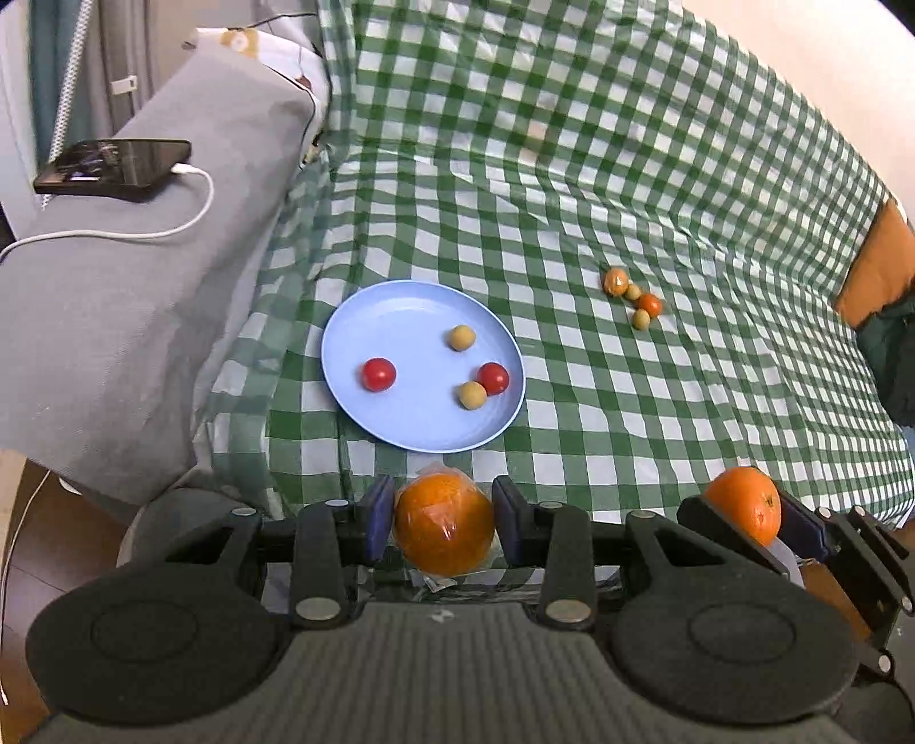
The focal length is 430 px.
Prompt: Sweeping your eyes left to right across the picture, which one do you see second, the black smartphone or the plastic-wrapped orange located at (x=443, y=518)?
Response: the plastic-wrapped orange

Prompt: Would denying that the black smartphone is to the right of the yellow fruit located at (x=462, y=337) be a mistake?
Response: no

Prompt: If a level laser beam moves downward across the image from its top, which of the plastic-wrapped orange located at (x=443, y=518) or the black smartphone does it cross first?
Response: the black smartphone

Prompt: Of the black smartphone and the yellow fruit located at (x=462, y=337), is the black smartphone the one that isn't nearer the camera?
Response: no

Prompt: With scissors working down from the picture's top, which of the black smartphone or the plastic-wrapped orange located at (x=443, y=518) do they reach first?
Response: the black smartphone

